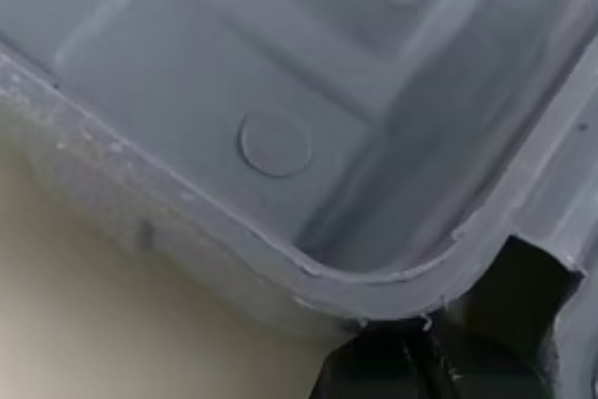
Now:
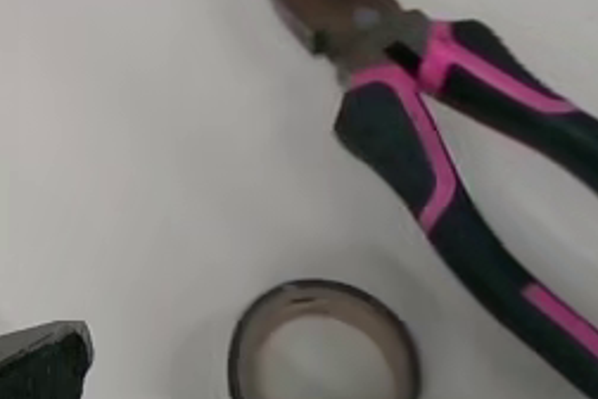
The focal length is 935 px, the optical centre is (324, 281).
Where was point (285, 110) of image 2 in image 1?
out of view
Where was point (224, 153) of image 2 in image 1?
out of view
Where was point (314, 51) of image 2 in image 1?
out of view
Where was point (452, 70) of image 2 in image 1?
out of view
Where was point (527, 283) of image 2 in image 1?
out of view
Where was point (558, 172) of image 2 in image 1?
out of view
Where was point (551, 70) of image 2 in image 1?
out of view
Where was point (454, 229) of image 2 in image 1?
out of view
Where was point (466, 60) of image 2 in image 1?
out of view
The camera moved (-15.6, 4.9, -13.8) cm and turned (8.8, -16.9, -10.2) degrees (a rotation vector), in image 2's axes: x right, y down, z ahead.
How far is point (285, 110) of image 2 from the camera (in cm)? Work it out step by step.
Match in image 1: out of view, so can't triangulate
Estimated depth: about 24.6 cm
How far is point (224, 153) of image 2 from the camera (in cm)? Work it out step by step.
Match in image 1: out of view, so can't triangulate
Estimated depth: about 24.1 cm
